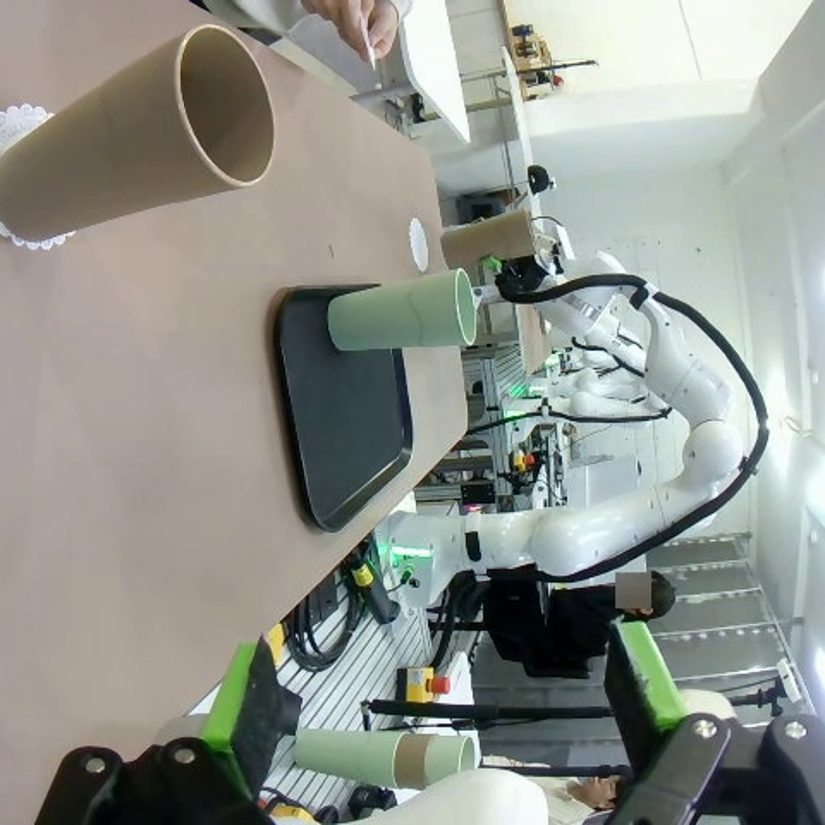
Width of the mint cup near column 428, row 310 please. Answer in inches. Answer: 2.8 inches
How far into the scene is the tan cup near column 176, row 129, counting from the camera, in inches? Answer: 9.3 inches
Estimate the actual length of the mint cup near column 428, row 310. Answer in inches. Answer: 6.7 inches
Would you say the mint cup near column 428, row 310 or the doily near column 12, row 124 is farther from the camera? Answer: the mint cup
